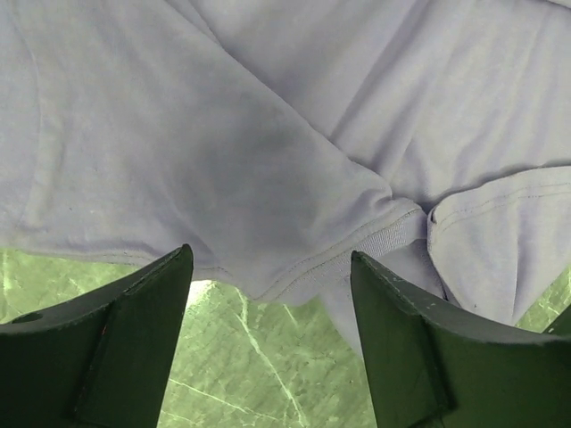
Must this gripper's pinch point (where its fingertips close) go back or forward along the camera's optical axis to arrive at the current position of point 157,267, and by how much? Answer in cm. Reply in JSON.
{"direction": "back", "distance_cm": 3.3}

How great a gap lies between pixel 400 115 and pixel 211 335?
7.20 inches

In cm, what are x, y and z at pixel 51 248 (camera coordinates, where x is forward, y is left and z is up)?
(18.7, 12.6, -1.7)

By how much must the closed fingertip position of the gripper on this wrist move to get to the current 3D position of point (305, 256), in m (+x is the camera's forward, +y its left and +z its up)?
(0.075, -0.020, -0.008)

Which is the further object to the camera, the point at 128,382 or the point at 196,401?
the point at 196,401

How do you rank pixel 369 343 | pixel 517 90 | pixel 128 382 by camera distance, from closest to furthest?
pixel 128 382 < pixel 369 343 < pixel 517 90

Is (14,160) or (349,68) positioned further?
(349,68)

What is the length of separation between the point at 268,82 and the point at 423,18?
10.1 cm

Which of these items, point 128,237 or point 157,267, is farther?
point 128,237

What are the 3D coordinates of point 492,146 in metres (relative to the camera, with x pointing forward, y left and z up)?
(0.239, -0.144, 0.048)

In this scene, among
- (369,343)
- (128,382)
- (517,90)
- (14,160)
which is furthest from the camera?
(517,90)

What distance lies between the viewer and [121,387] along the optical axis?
0.087 meters

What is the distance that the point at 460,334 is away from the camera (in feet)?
0.210

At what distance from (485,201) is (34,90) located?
281 millimetres

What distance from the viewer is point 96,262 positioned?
0.194 metres

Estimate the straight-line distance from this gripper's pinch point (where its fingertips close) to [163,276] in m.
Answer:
0.048

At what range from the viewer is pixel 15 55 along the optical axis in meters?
0.162

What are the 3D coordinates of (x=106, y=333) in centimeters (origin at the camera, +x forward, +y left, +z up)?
(8.0, 4.1, -2.7)

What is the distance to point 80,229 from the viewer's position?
0.615ft

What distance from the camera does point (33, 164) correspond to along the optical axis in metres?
0.174

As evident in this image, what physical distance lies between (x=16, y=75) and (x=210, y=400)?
0.717 feet

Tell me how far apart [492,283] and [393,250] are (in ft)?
0.271

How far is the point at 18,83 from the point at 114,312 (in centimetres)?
14.7

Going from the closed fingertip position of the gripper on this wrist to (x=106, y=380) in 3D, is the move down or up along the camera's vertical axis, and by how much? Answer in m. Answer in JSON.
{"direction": "down", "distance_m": 0.020}

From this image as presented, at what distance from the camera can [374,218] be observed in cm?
23.0

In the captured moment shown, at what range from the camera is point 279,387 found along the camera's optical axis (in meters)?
0.247

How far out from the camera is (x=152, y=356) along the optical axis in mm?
107
